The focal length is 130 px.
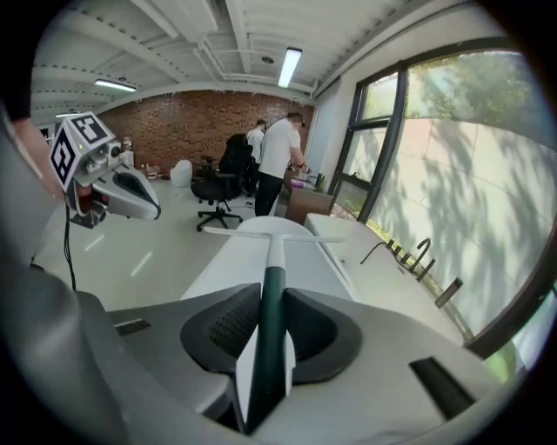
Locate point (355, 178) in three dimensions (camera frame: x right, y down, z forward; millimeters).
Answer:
(1061, -587, 1575)

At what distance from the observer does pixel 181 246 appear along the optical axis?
1277 mm

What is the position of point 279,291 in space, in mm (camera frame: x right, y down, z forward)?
(3, 61, 108)

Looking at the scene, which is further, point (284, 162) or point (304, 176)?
point (304, 176)

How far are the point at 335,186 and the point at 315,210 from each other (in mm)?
1049

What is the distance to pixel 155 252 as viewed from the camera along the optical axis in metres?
1.102

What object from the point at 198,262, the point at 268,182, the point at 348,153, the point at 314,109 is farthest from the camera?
the point at 314,109

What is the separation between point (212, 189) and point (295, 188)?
0.928 metres

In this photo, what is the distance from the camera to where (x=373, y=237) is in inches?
45.15

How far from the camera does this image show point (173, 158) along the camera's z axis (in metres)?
2.779

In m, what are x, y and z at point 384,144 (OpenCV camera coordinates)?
(1.154, -0.833, 1.059)

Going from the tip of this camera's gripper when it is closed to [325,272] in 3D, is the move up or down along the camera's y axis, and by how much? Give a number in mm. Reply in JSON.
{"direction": "down", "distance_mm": 229}

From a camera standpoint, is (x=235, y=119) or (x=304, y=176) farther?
(x=235, y=119)

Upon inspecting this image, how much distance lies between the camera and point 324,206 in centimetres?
137.3

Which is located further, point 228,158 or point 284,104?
point 284,104

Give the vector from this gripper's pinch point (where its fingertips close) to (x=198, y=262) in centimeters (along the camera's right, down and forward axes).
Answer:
(-77.0, 34.7, 106.9)

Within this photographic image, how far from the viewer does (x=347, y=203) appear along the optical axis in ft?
5.926

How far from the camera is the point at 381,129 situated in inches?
43.78

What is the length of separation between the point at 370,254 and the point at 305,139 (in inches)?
112.29

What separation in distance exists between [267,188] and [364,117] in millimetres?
1746

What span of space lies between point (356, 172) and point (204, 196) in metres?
1.943

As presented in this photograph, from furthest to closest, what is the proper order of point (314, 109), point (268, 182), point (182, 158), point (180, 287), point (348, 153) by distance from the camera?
1. point (182, 158)
2. point (314, 109)
3. point (348, 153)
4. point (268, 182)
5. point (180, 287)

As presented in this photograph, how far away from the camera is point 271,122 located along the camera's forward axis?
2.577 m

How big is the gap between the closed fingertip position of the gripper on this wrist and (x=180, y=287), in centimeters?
124.4

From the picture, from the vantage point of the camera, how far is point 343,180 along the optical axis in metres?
1.888

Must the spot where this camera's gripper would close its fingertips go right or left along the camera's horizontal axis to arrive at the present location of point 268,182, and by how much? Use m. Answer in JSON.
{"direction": "left", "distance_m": 0.084}

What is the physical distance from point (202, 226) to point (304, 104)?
3.260m
